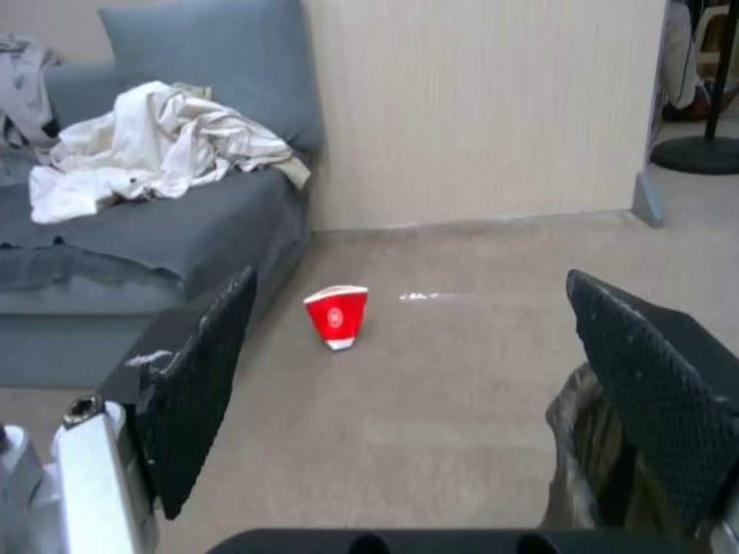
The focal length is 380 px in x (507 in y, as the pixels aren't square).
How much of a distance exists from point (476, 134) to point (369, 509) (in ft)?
3.352

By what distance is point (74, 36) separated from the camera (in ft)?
4.324

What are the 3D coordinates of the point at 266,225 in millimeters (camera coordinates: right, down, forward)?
(-275, -107, 994)

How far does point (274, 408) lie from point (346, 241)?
690 mm

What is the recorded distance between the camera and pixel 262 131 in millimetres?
1130

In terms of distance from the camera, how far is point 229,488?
638 mm

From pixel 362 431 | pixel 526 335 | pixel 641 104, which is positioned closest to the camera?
pixel 362 431

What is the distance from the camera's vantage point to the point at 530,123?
4.156 ft

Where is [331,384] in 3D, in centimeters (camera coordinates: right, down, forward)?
(-8.6, 17.0, 81.9)

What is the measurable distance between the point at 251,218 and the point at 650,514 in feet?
2.785

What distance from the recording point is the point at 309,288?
1159 mm

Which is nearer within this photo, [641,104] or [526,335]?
[526,335]

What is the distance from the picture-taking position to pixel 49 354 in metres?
0.860

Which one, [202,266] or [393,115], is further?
[393,115]

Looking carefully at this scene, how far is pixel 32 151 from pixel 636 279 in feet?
6.419

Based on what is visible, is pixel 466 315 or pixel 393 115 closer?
pixel 466 315

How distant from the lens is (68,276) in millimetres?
755

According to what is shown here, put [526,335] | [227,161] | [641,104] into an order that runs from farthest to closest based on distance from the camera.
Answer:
[641,104] → [227,161] → [526,335]

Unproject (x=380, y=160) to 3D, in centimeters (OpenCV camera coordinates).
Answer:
(3.3, -32.2, 136.0)

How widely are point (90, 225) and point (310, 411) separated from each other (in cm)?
57.0

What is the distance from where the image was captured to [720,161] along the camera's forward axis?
1485 mm

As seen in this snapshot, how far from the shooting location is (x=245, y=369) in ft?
2.909

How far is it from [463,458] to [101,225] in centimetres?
82.3
